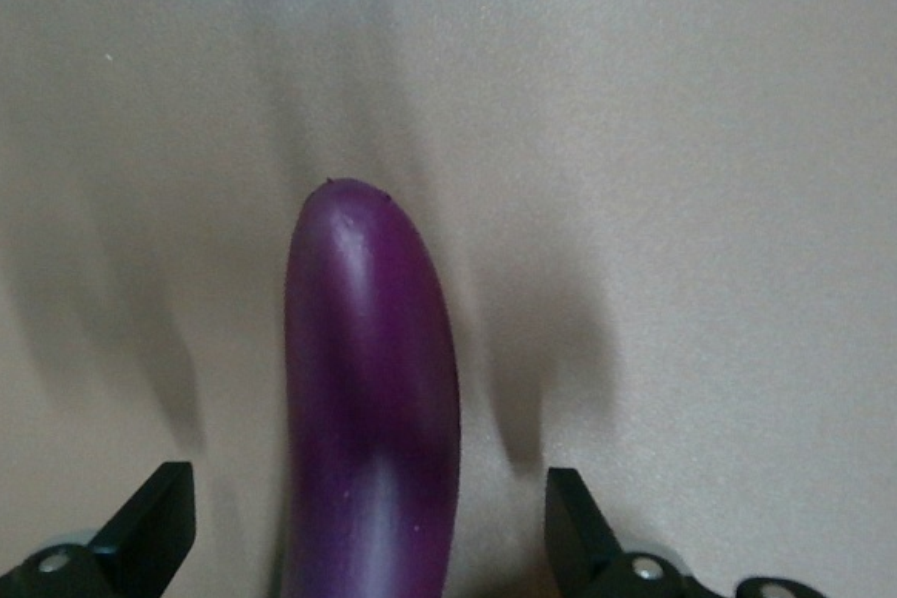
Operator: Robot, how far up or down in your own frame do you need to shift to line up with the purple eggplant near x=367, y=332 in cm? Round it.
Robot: 6 cm up
